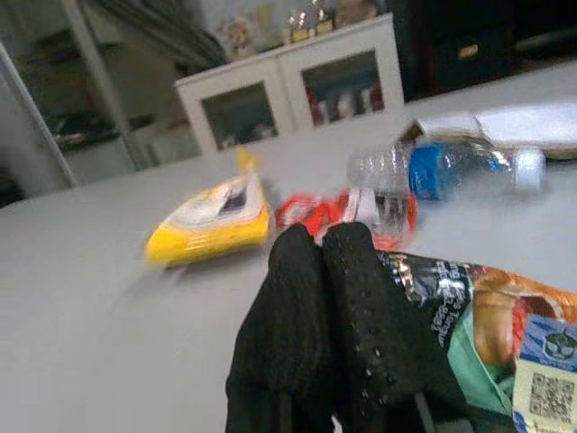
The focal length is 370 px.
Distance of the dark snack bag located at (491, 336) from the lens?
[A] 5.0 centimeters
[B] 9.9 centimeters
[B] 9.9 centimeters
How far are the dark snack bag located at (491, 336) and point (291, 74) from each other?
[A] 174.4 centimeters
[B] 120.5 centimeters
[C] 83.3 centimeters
[B] 120.5 centimeters
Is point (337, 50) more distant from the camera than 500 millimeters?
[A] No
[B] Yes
[B] Yes
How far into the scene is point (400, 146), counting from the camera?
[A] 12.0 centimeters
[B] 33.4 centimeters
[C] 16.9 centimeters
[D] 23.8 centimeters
[B] 33.4 centimeters
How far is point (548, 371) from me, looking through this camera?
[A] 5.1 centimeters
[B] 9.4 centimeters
[B] 9.4 centimeters
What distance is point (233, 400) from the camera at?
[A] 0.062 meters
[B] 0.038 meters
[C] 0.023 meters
[A] 0.062 meters
